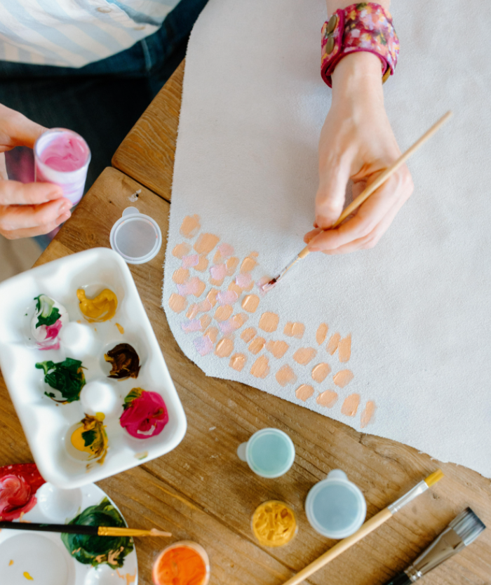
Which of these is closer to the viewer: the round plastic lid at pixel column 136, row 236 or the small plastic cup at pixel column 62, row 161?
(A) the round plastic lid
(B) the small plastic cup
B
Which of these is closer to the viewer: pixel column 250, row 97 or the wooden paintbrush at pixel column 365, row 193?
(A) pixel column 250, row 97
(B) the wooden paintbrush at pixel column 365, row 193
B
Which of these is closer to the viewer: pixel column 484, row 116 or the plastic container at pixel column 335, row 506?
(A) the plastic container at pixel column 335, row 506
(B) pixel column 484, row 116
A
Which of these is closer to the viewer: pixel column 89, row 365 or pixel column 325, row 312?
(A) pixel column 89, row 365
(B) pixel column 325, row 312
A
